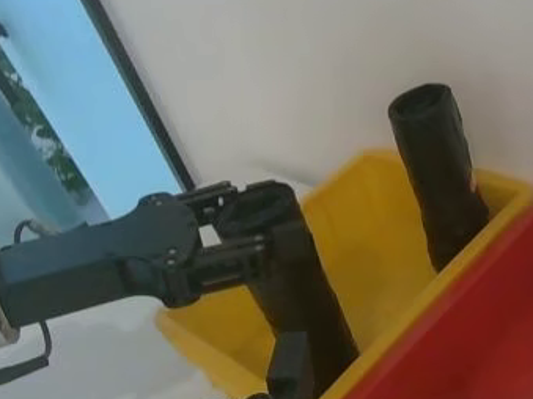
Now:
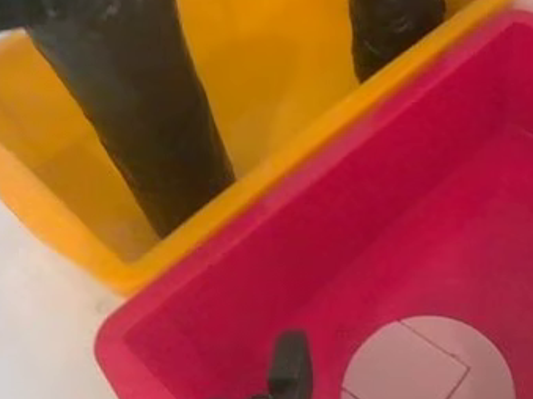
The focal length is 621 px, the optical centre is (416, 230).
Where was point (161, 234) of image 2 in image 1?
out of view
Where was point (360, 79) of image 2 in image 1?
[437, 270]
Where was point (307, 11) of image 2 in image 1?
[390, 227]
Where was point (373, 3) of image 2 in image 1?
[438, 219]
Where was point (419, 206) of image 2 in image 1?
[491, 354]
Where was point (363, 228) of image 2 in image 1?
[454, 374]
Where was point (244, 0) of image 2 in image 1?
[346, 227]
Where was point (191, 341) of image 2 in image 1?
out of view
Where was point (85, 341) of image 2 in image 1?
out of view
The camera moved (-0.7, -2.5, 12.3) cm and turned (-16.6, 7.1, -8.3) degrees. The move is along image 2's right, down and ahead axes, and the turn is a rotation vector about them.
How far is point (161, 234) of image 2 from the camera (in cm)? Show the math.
Match in image 1: out of view, so can't triangulate
Estimated depth ≈ 30.2 cm
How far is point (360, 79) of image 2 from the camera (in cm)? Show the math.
Match in image 1: (437, 270)
Lens distortion: small
Without the rotation = (437, 270) rotated by (16.6, -7.1, 8.3) degrees = (366, 85)
Disparity in x = 366 − 360 = 6 px, too small to triangulate
Estimated depth ≈ 34.2 cm
